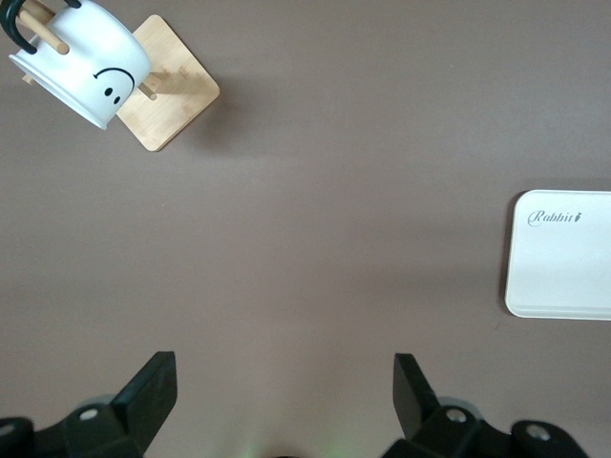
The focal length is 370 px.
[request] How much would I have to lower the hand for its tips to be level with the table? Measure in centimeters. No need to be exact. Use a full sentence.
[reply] To bring its tips level with the table, the hand must descend 48 cm.
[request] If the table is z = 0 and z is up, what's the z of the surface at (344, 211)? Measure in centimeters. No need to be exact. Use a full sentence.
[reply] Relative to the table, the height of the surface at (344, 211) is 0 cm.
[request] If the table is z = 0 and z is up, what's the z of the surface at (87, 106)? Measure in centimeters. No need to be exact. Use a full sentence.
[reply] The surface at (87, 106) is 28 cm above the table.
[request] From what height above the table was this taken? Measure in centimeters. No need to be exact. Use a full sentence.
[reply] The camera is 63 cm above the table.
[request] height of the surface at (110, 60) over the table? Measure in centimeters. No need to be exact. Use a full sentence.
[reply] Relative to the table, the height of the surface at (110, 60) is 28 cm.
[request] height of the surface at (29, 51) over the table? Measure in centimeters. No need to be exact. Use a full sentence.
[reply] The surface at (29, 51) is 30 cm above the table.
